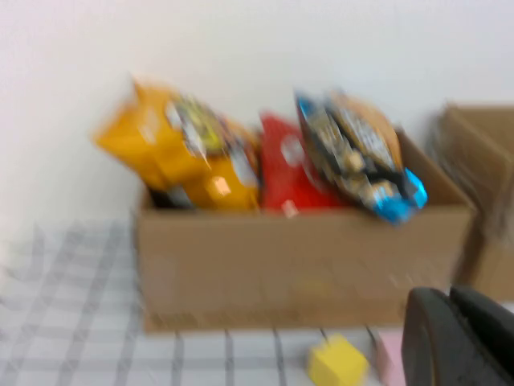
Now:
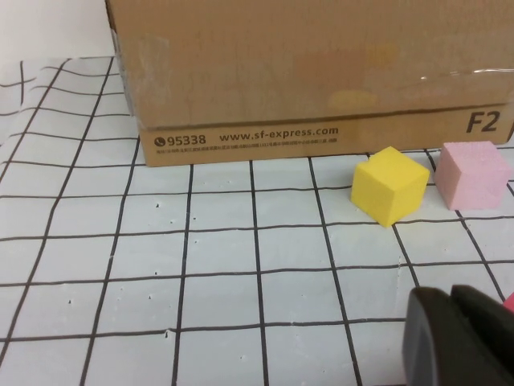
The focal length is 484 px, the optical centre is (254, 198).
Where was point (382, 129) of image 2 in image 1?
[333, 312]
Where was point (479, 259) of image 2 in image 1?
out of view
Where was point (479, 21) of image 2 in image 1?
[401, 246]
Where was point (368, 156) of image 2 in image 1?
[322, 332]
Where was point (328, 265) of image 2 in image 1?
out of view
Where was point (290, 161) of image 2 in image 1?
[259, 332]
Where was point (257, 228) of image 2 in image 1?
out of view
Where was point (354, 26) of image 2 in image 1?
[311, 246]
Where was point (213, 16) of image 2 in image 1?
[207, 236]
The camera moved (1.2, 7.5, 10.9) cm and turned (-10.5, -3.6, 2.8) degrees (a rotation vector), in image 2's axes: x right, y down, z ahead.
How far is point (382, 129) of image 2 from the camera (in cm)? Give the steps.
Same point in image 1: (333, 312)
Lens distortion: small
Corrected for the turn = (333, 312) rotated by (10.5, 3.6, -2.8) degrees = (366, 217)
Parallax in y = 217 - 129 = 88 px
Pixels from centre = 217 - 198 = 19 px
Depth = (focal length * move down - pixels from centre * move ahead) / parallax = (484 * 7.5 - 19 * 10.9) / 88 = (3630 - 207.1) / 88 = 3422.9 / 88 = 38.9 cm
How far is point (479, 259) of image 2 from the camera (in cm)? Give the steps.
Same point in image 1: out of view, so can't triangulate
Depth ≈ 31.6 cm
